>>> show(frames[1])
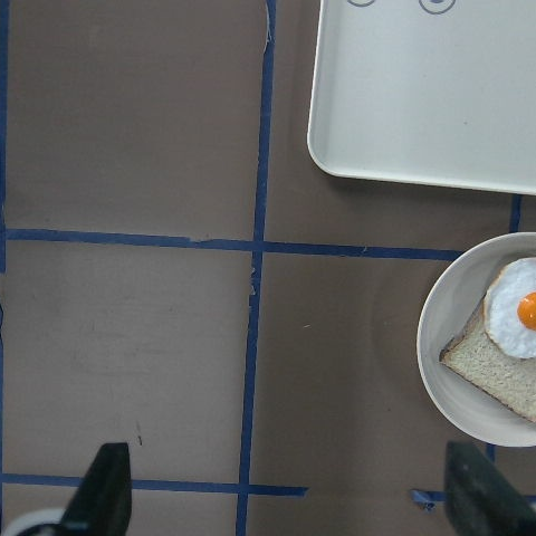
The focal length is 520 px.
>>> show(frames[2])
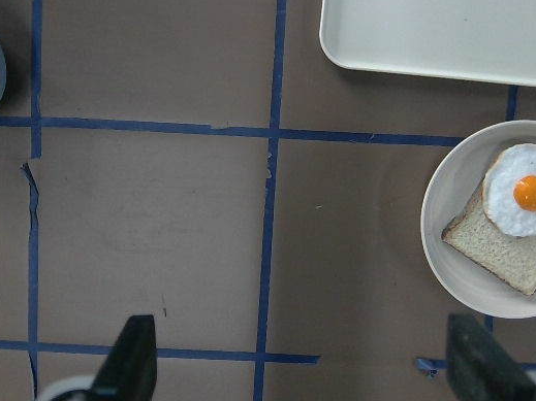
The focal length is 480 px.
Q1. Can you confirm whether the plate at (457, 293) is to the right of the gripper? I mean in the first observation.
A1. yes

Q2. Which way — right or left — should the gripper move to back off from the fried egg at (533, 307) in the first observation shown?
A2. left

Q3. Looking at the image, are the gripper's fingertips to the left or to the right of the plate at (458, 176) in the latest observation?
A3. left

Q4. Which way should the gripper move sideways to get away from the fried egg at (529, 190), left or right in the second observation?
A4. left

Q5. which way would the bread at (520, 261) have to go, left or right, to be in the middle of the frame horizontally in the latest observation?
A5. left

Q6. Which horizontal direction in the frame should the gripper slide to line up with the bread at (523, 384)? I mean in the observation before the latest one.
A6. right

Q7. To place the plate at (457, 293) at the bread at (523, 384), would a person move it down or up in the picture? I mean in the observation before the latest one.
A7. down

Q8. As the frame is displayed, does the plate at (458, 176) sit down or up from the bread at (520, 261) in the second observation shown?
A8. up

